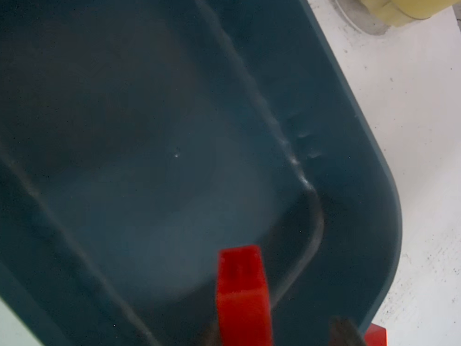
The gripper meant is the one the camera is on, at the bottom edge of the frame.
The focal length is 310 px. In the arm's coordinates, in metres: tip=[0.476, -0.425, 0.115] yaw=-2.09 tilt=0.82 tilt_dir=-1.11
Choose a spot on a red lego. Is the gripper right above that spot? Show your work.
Red lego: pixel (245, 329)
Spot straight below the gripper: (273, 339)
Offset right in the picture ≈ -0.009 m
Offset up in the picture ≈ 0.004 m
Picture right, in the arm's axes = (cos(yaw), sin(yaw)) = (cos(-2.09), sin(-2.09)) = (-0.496, -0.868)
Picture up, in the arm's axes = (-sin(yaw), cos(yaw)) = (0.868, -0.496)
Move = offset right × picture right + offset up × picture up = -0.009 × (-0.496, -0.868) + 0.004 × (0.868, -0.496) = (0.008, 0.006) m
Target = tip + move = (0.476, -0.425) + (0.008, 0.006) = (0.484, -0.419) m
Length of the move = √(0.008² + 0.006²) = 0.010 m
Lined up (within 0.02 m)? 0.010 < 0.02, so yes
